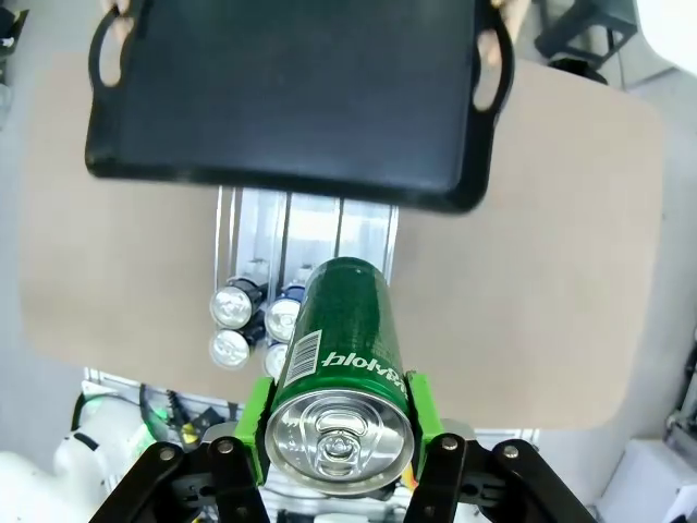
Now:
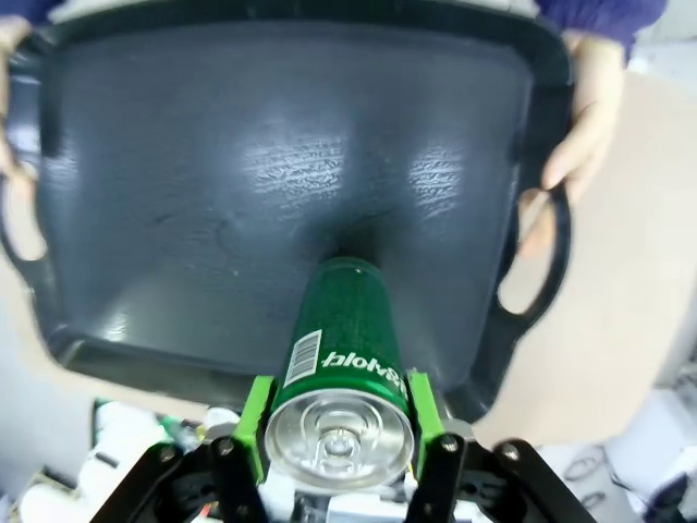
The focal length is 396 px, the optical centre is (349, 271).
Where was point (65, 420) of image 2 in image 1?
[37, 460]
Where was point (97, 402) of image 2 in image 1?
[84, 398]
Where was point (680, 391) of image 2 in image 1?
[670, 442]
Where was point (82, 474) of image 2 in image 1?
[58, 454]
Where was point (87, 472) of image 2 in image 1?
[64, 450]
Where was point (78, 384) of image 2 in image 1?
[74, 356]
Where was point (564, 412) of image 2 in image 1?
[553, 389]
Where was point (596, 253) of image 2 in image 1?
[562, 222]
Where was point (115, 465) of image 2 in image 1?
[95, 447]
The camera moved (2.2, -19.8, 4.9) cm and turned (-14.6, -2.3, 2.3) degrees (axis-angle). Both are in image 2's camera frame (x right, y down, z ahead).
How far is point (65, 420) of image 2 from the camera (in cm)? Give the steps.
Match in image 1: (37, 460)
Lens distortion: too large to triangulate
Depth ≈ 203.9 cm
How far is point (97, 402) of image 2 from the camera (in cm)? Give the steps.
Match in image 1: (84, 398)
Lens distortion: too large to triangulate
Depth ≈ 80.3 cm
